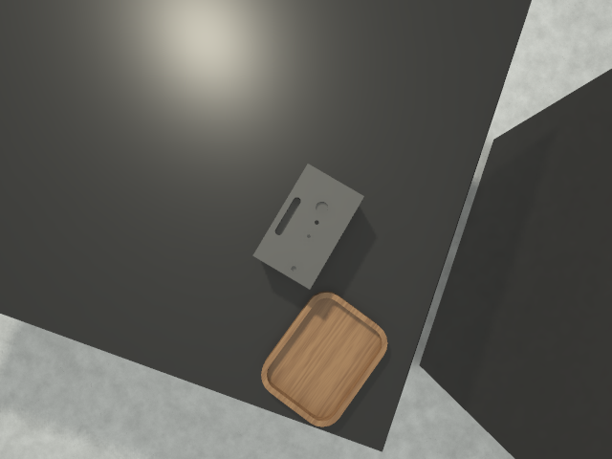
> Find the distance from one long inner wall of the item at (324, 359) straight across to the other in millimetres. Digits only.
108
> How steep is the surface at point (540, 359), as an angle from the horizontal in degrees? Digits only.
90
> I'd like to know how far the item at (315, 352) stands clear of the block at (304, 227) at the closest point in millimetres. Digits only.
14
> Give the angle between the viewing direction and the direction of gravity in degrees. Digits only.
3
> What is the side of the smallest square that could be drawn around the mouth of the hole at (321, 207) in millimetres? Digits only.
16
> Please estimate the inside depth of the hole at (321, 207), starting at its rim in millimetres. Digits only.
4
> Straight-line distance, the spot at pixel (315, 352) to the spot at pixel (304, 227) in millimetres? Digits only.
179
